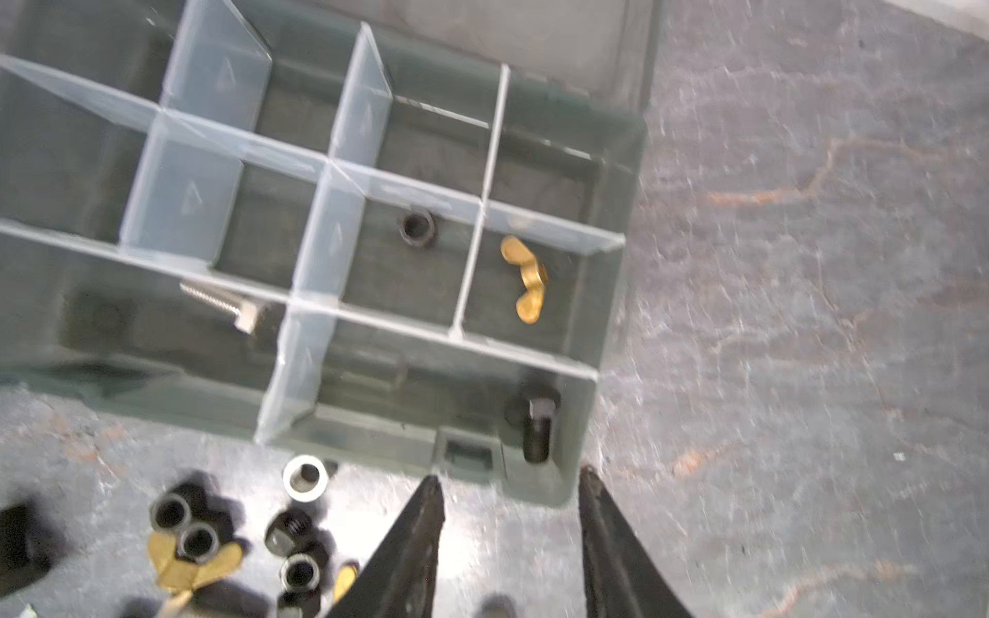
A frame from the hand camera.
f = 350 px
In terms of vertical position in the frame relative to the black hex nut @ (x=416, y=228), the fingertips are further down.
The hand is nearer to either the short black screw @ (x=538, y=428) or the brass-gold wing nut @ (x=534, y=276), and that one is the short black screw.
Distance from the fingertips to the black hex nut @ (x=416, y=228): 0.16 meters.
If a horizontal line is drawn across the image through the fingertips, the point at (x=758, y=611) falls below it.
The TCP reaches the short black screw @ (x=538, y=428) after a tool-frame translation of 0.02 meters to the right, 0.06 meters down and 0.09 meters forward.
